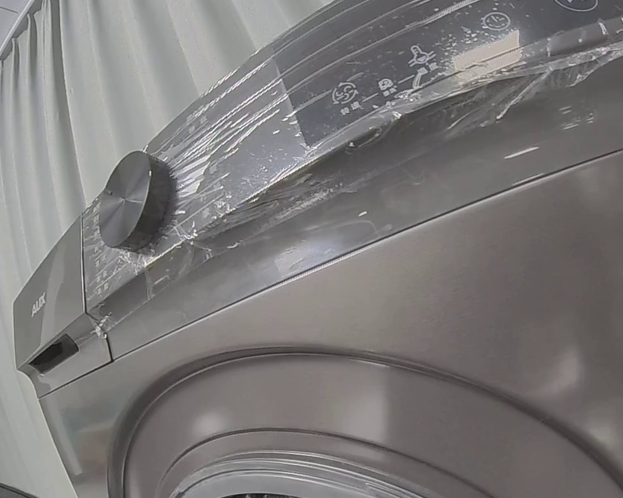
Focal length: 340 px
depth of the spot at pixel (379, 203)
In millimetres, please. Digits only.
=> 138
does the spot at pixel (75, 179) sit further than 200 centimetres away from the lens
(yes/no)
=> no
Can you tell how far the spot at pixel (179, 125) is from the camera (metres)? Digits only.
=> 0.195
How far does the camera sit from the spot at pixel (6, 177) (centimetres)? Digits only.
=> 136.3
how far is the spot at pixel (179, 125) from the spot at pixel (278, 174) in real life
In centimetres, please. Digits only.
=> 9.1
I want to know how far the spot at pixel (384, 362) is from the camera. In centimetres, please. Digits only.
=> 13.9
